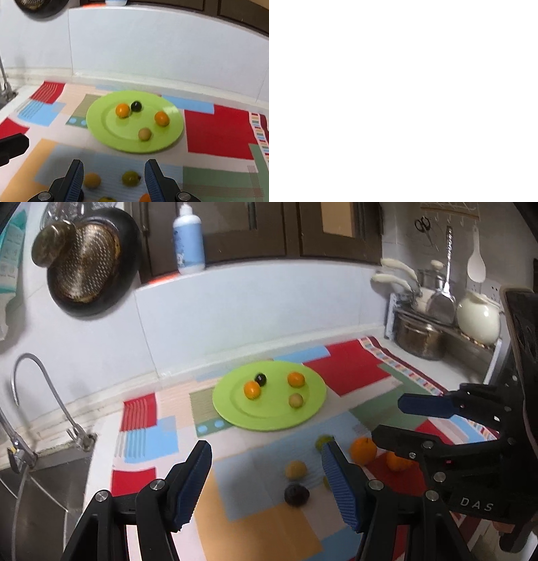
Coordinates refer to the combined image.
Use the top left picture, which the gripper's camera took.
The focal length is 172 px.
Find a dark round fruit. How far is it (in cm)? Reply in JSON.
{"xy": [135, 106], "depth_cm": 40.8}
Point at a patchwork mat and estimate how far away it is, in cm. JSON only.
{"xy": [218, 132], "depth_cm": 36.2}
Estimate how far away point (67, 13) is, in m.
0.40
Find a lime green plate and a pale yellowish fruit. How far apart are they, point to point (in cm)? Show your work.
Lime green plate: pixel (156, 143), depth ≈ 32.2 cm
Pale yellowish fruit: pixel (145, 134), depth ≈ 33.0 cm
Gap in the image plane ≈ 2.7 cm
Depth gap = 33.0 - 32.2 = 0.8 cm
Straight-line distance = √(gap in the image plane² + depth gap²) = √(2.7² + 0.8²) = 2.8 cm
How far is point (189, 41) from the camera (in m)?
0.37
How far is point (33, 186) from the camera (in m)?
0.26
